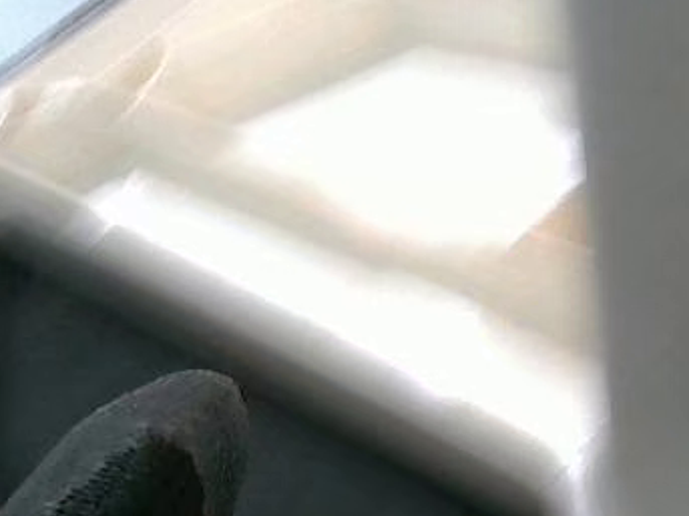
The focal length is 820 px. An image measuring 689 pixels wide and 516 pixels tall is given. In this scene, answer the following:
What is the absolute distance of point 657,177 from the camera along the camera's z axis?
0.08m

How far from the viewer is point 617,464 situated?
11.4 cm

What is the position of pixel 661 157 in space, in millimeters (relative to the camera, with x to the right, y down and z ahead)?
(31, -10, 78)

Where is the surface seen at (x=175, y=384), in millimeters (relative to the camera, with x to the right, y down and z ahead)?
(-19, 14, 94)

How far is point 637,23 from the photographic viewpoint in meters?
0.07

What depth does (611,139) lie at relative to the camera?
0.08m

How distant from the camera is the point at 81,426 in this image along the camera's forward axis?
0.08 meters

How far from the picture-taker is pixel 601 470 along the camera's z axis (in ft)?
0.39

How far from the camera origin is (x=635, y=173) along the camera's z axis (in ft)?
0.27

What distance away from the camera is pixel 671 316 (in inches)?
3.60

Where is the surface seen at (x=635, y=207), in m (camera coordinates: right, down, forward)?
(0.031, -0.005, 0.083)

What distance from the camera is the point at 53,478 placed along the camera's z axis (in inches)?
2.89
